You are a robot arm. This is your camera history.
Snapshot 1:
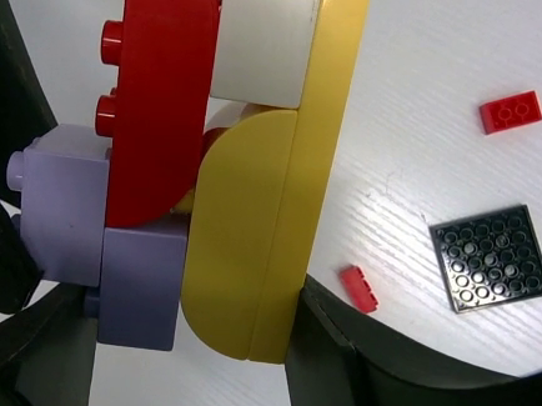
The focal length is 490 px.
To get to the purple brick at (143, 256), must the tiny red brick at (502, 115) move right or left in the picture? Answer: left
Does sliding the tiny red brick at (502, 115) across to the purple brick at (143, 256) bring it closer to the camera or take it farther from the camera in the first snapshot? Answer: closer
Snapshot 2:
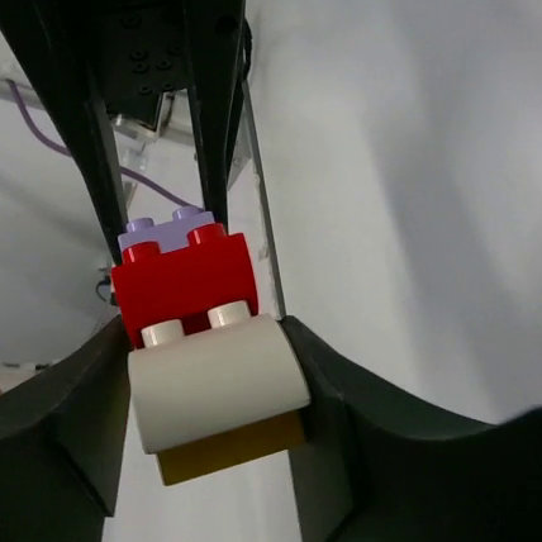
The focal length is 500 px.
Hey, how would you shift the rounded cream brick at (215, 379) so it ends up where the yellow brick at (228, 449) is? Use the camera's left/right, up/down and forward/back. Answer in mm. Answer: 3 millimeters right; 15 millimeters down; 3 millimeters forward
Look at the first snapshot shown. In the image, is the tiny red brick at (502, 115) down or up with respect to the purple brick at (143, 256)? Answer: up
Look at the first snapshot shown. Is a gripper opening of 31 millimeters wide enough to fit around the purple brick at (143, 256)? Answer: yes
